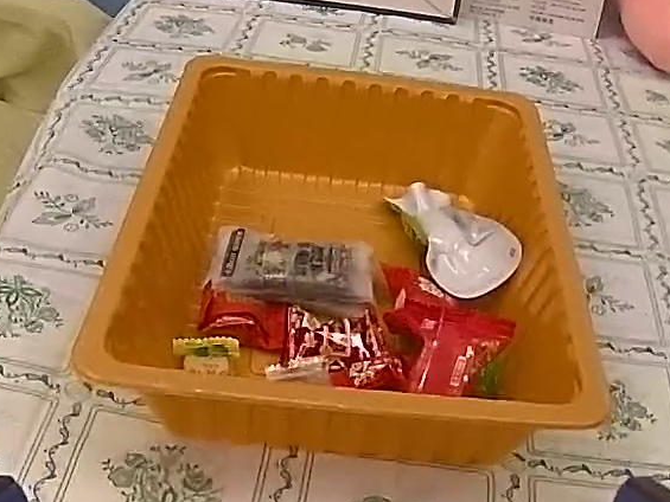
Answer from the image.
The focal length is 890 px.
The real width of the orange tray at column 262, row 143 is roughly 215 millimetres.
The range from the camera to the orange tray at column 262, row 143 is 550 millimetres.
